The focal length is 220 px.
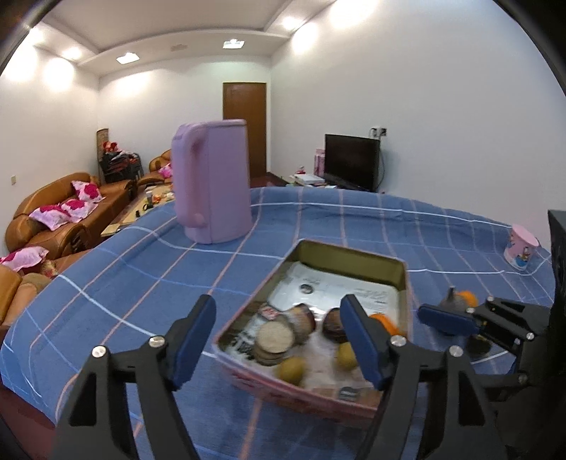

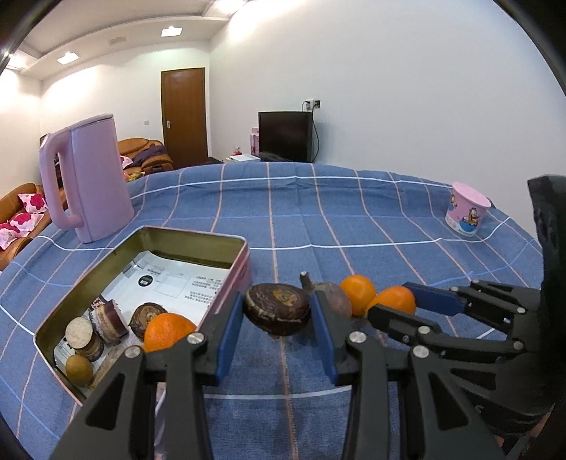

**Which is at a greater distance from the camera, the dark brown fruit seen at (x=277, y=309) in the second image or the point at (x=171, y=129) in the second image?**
That's the point at (x=171, y=129) in the second image.

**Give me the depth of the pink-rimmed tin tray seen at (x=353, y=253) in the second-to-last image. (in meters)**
Roughly 0.273 m from the viewpoint.

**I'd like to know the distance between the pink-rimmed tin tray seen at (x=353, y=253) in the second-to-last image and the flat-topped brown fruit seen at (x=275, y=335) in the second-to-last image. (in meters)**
Estimated: 0.159 m.

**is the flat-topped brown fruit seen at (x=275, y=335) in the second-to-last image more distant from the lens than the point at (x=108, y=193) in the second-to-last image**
No

